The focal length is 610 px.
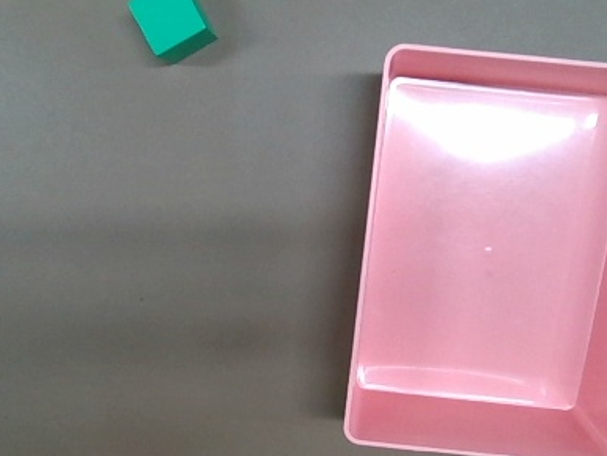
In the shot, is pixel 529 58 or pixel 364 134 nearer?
pixel 529 58

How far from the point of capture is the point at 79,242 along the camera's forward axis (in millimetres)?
600

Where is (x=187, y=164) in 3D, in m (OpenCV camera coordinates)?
(-0.108, -0.059, 0.582)

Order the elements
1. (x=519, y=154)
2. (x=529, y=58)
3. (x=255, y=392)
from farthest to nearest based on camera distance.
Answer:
(x=255, y=392), (x=519, y=154), (x=529, y=58)

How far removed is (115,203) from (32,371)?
0.663 feet

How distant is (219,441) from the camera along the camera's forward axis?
61.8 centimetres

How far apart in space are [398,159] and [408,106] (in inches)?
1.88

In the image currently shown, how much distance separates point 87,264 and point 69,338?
0.08 meters

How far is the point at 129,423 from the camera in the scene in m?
0.62

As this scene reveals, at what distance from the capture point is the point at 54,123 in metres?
0.59

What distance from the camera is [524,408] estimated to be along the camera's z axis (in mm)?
585

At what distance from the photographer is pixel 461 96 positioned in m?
0.56

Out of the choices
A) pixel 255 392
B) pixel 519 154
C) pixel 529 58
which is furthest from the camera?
pixel 255 392

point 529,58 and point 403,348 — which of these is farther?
point 403,348

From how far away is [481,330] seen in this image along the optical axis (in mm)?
583

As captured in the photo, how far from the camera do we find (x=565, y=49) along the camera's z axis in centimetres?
54.3

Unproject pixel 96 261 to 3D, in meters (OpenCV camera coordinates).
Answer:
(-0.204, 0.034, 0.601)

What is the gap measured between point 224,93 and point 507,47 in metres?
0.25

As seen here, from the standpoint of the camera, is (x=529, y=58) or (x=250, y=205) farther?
(x=250, y=205)

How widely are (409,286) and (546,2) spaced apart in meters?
0.28

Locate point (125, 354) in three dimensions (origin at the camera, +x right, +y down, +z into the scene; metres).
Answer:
(-0.182, 0.129, 0.613)

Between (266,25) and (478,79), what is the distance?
0.632ft

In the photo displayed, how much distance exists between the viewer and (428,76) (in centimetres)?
54.8
